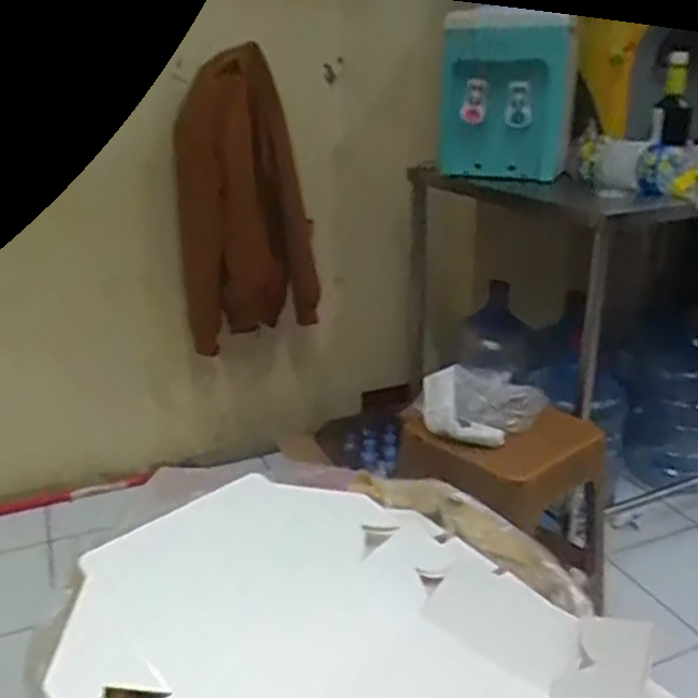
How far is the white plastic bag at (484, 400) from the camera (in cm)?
133.2
